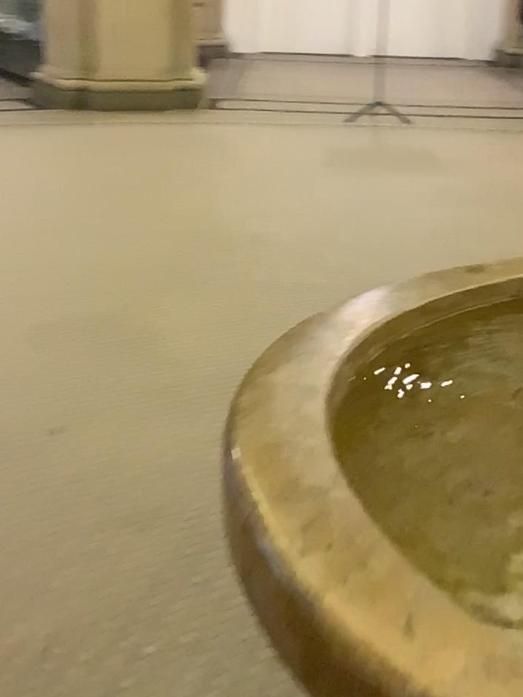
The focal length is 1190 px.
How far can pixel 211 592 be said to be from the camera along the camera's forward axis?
2.64 m

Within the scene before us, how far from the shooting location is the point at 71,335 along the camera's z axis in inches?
164

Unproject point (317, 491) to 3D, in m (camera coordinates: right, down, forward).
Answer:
(0.06, 0.16, 1.33)

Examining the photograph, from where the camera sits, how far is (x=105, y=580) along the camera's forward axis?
2.67 m

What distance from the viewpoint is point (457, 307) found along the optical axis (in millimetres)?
2086

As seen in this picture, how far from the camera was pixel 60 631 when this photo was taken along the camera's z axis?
2480 mm

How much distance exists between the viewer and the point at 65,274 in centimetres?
478

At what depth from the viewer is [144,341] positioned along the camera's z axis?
4128 mm

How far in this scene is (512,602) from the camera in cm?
140

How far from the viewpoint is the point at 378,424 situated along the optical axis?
1.79 m
